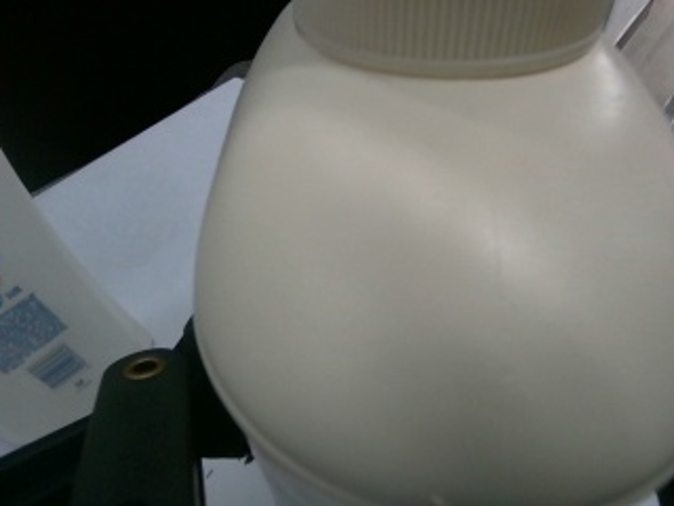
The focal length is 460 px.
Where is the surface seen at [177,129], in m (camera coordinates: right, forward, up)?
(-0.179, 0.528, 0.140)

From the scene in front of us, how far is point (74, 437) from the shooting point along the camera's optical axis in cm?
7.8

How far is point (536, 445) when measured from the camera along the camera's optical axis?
0.057 metres

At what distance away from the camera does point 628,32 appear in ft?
5.578

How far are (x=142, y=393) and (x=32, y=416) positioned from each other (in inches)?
10.59

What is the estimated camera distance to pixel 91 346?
28.7cm

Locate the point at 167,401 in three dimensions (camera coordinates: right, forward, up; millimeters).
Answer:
(-26, 71, -23)

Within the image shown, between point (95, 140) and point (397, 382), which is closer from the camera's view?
point (397, 382)

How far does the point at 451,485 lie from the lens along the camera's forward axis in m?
0.059

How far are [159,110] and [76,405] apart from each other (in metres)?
1.427

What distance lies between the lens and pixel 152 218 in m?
0.440

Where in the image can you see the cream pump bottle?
(466,262)

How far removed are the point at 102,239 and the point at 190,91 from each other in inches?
51.48

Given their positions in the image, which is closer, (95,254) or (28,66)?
(95,254)

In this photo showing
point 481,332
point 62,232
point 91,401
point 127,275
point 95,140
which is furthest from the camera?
point 95,140

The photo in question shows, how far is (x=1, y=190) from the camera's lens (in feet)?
0.703

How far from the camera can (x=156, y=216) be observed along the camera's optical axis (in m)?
0.441

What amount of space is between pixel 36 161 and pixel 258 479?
1.387m
